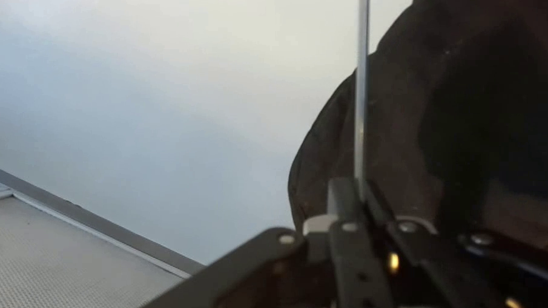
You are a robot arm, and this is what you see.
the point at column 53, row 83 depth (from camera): 0.508 m
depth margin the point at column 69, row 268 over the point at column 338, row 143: 0.195 m
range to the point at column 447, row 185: 0.193 m
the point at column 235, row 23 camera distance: 0.463 m
